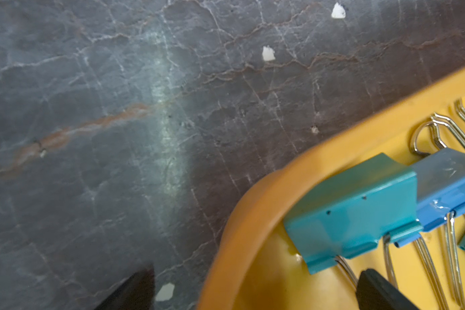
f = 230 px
Input: wrist camera: gripper needs up or down to point at the teal clip @ [353, 212]?
Output: up
Input: Q: lateral offset of the teal clip @ [353, 212] from the end effector's fingertips. (in millimeters) Roughly is fine.
Output: 40mm right
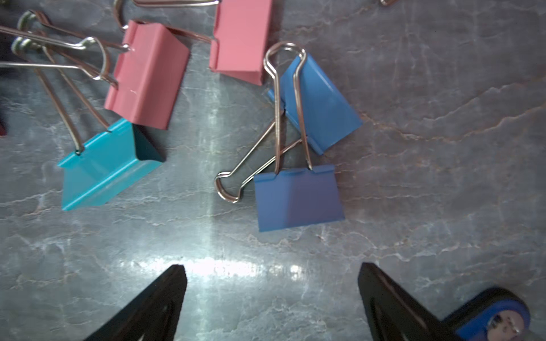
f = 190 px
Input: wrist camera: gripper needs up or down to point at the blue-and-black stapler?
Output: down
Input: Q: lateral offset of the blue-and-black stapler from the end effector's fingertips. (in millimeters) Roughly is fine.
Output: 160mm right
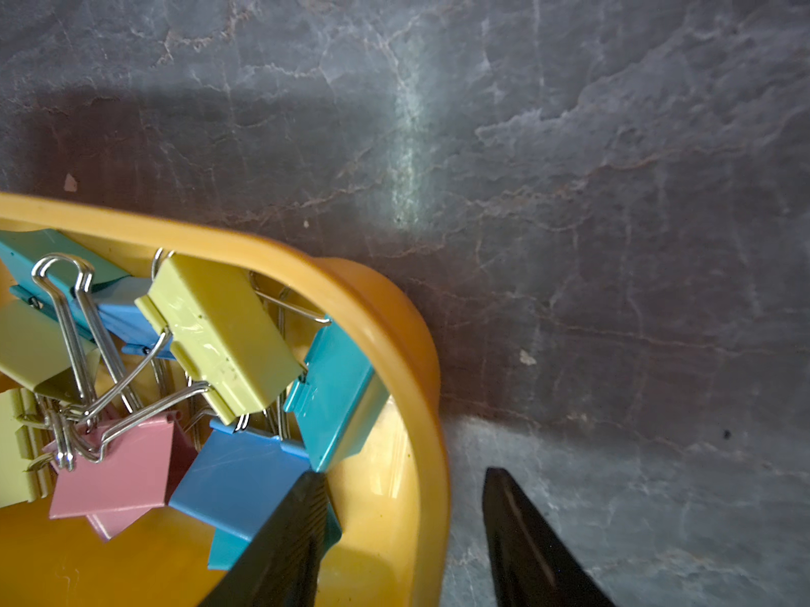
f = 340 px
Input: Q: lateral offset of the teal clip @ [335, 399] from the end effector's fingertips. (in millimeters) Roughly is fine.
Output: 22mm left
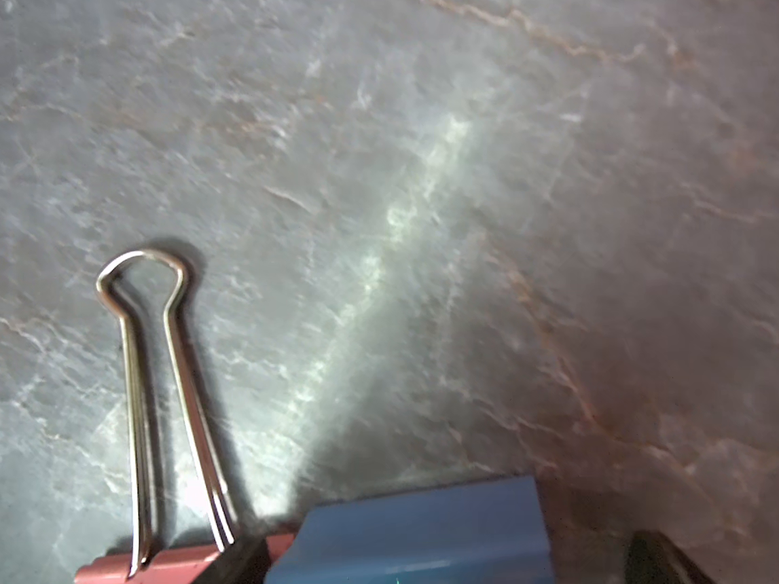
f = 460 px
Input: Q: lateral offset of the blue clip from the end effector's fingertips. (in millimeters) Roughly is fine.
Output: 4mm left
